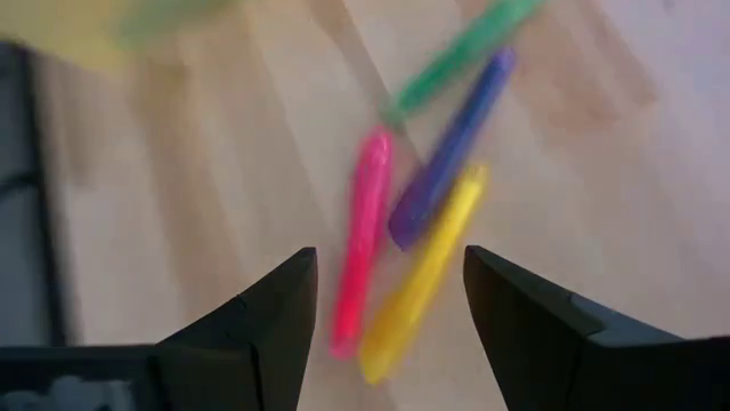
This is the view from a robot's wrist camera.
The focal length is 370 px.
Compute the distance between the fingertips and the pink marker at (368, 210). I need it in centimetres. Reply in plain English.
Answer:
Close to 4.4 centimeters.
Compute the distance between the fingertips and the purple marker at (422, 199). I need it in centimetres. Reply in plain English.
Answer:
Close to 4.4 centimeters.
Compute the distance between the fingertips and the yellow marker at (394, 330). I need it in centimetres. Reply in plain English.
Answer:
Close to 3.8 centimeters.
